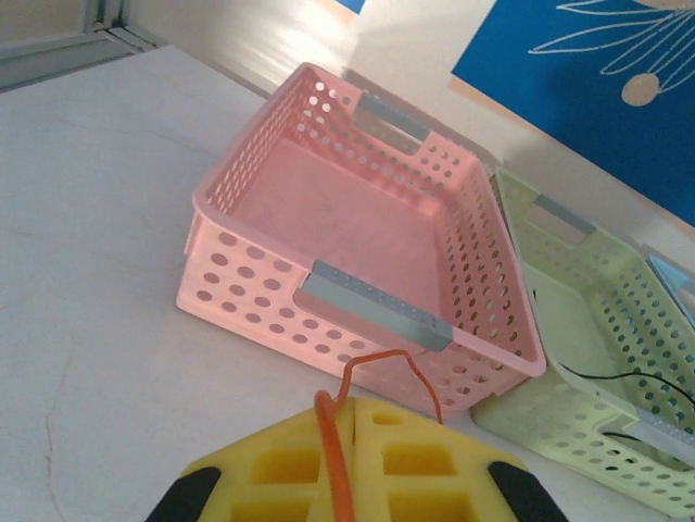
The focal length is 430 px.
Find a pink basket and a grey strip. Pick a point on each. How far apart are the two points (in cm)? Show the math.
Pink basket: pixel (349, 236), depth ≈ 38.0 cm
Grey strip: pixel (329, 283), depth ≈ 20.0 cm
Difference in the image plane ≈ 3.3 cm
Depth difference = 38.0 − 20.0 = 18.0 cm
Straight-line distance = √(difference in the image plane² + depth difference²) = √(3.3² + 18.0²) = 18.3 cm
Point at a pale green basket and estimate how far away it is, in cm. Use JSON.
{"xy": [609, 320], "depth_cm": 47.9}
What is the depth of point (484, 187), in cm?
40.4
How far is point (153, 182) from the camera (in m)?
0.316
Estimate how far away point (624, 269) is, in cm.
49.4
